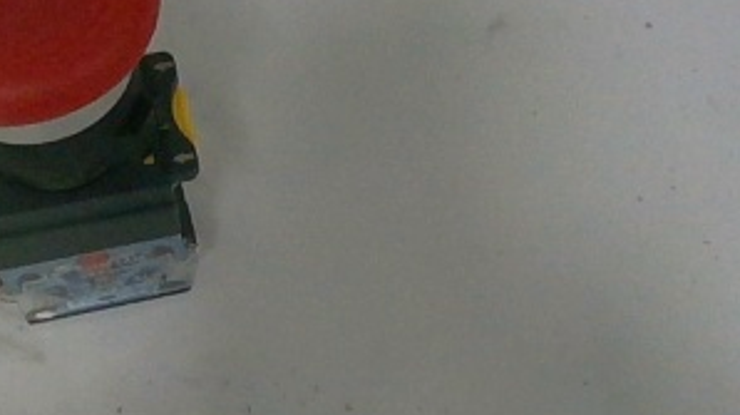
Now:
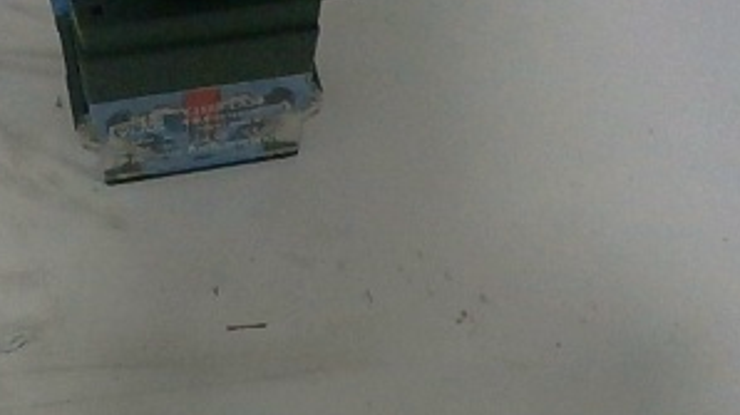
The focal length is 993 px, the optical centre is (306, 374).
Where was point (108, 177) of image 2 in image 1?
[30, 317]
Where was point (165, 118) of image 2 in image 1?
[65, 274]
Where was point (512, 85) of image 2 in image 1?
[378, 220]
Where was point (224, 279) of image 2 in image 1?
[127, 400]
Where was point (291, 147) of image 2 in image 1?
[184, 284]
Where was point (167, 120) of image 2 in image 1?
[68, 276]
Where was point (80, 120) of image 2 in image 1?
out of view
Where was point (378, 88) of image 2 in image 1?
[261, 228]
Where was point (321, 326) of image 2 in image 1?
out of view
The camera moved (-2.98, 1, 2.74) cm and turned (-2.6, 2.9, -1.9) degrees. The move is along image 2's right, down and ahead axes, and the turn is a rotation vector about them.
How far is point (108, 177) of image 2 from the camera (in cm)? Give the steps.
Match in image 1: (30, 317)
Lens distortion: small
Corrected for the turn = (30, 317) rotated by (2.6, -2.9, 1.9) degrees = (-23, 260)
Shift in x = -23 - 108 = -131 px
Pixels from centre = -23 - 306 = -329 px
Depth = (focal length * move right - pixels from centre * move ahead) / shift = (993 * (-2.98) - (-329) * 2.74) / (-131) = (-2959.14 - (-901.46)) / (-131) = -2057.68 / (-131) = 15.7 cm
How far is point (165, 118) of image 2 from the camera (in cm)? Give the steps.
Match in image 1: (65, 274)
Lens distortion: small
Corrected for the turn = (65, 274) rotated by (2.6, -2.9, 1.9) degrees = (14, 218)
Shift in x = 14 - 165 = -151 px
Pixels from centre = 14 - 306 = -292 px
Depth = (focal length * move right - pixels from centre * move ahead) / shift = (993 * (-2.98) - (-292) * 2.74) / (-151) = (-2959.14 - (-800.08)) / (-151) = -2159.06 / (-151) = 14.3 cm
